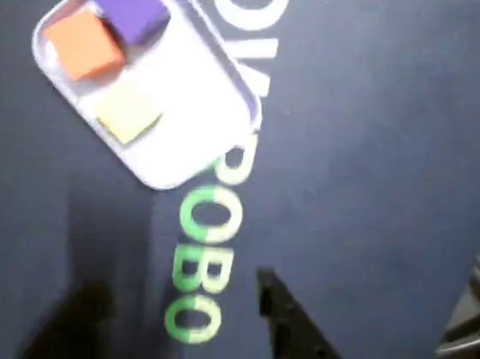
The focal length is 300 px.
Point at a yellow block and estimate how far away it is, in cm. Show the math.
Location: (127, 111)
Endpoints: (108, 128), (142, 94)
Apparent size = sqrt((142 - 108)^2 + (128 - 94)^2) = 48 px
Real size ≈ 2.8 cm
Depth = focal length * real size / apparent size = 300 * 2.8 / 48 = 17.5 cm
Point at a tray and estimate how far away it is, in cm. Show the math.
Location: (186, 70)
Endpoints: (86, 122), (210, 22)
Apparent size = sqrt((210 - 86)^2 + (122 - 22)^2) = 159 px
Real size ≈ 8.9 cm
Depth = focal length * real size / apparent size = 300 * 8.9 / 159 = 16.8 cm
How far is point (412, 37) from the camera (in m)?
0.17
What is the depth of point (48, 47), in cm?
16.2
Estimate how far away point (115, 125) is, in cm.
17.0
